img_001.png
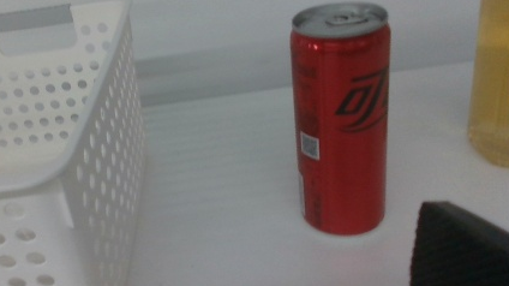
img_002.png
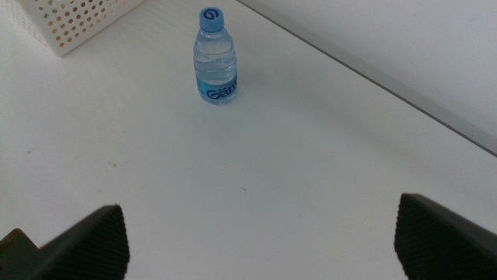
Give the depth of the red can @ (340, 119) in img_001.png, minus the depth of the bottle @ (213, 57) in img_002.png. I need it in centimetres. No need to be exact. -16
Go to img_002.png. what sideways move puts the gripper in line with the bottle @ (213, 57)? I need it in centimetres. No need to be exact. left by 5
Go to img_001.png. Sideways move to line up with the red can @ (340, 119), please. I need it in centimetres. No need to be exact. right by 9
